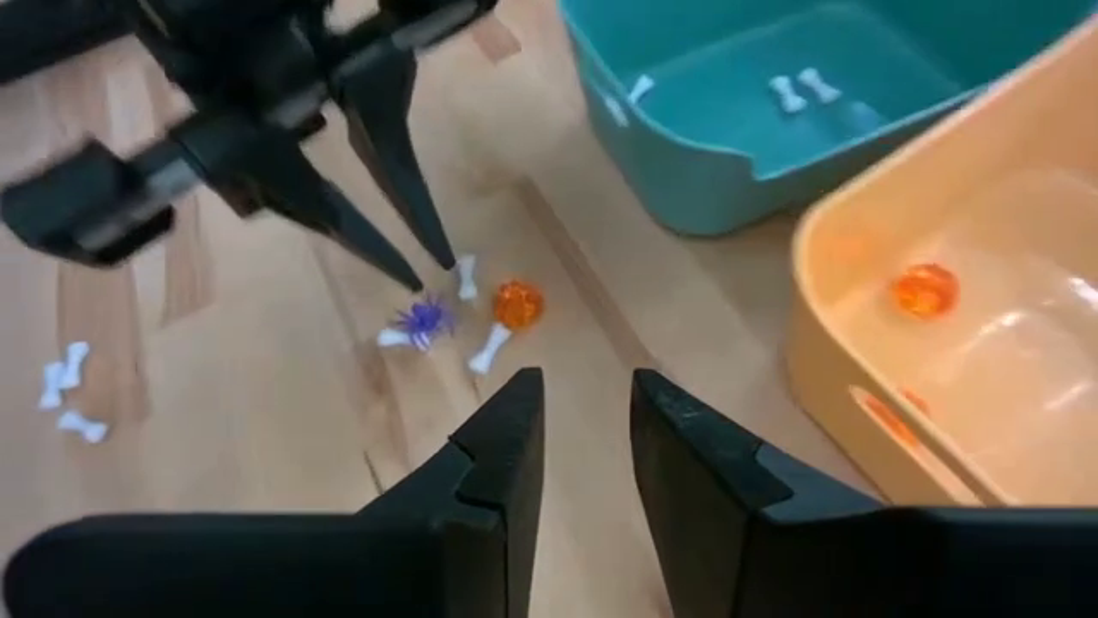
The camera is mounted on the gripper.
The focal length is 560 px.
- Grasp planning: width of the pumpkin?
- 0.026 metres
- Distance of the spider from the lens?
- 0.270 metres
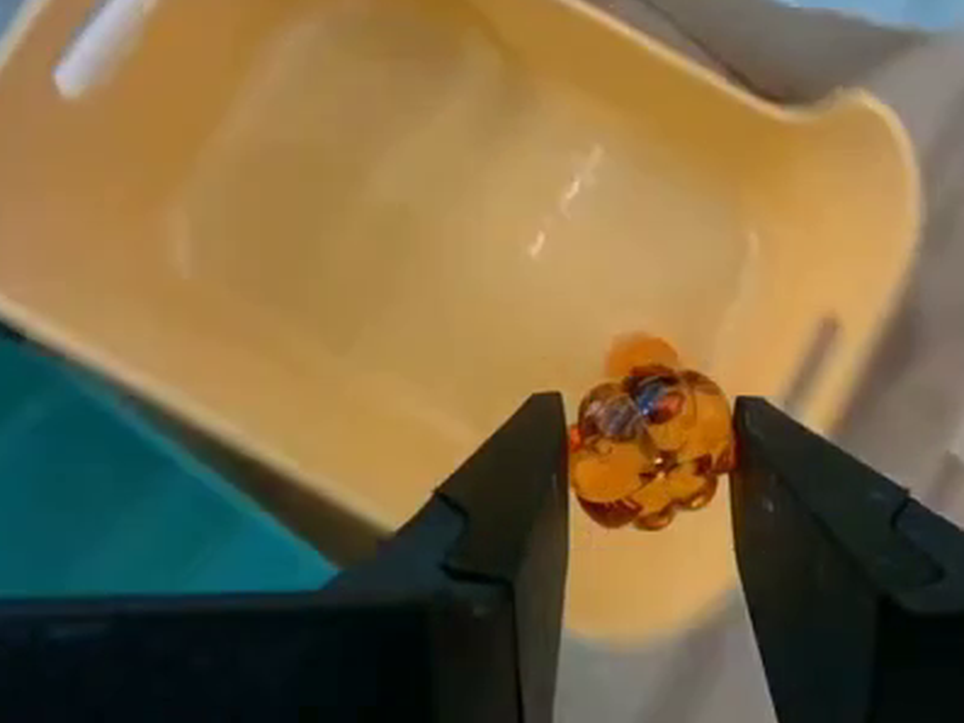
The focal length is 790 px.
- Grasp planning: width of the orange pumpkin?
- 0.020 metres
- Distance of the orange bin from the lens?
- 0.248 metres
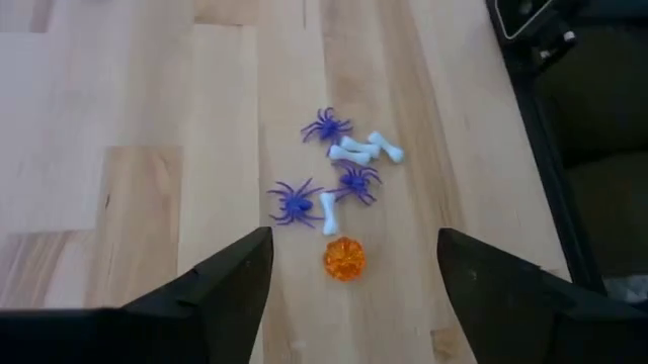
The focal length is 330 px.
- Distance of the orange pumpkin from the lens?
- 0.176 metres
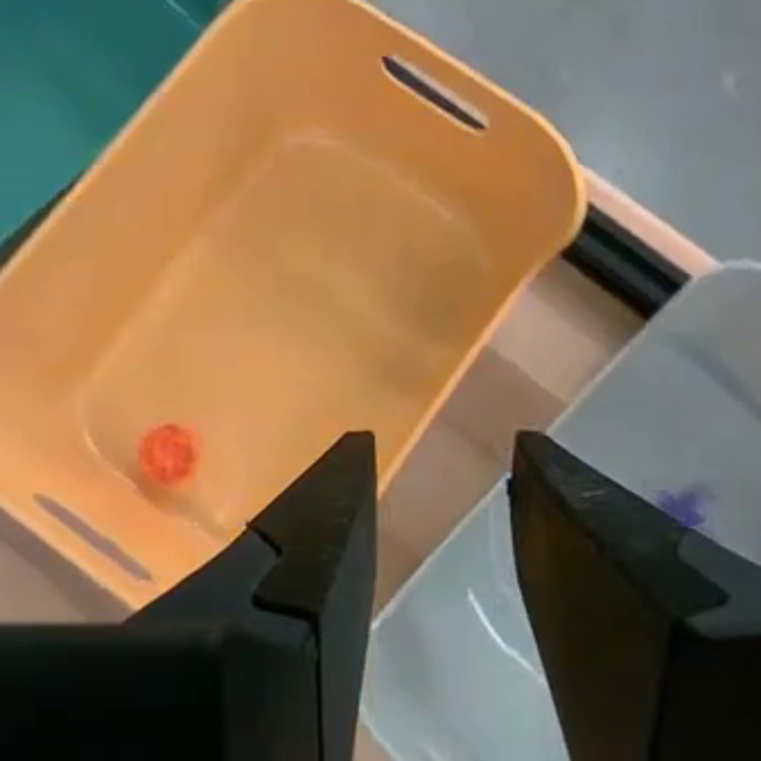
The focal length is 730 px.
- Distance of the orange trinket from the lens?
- 0.288 metres
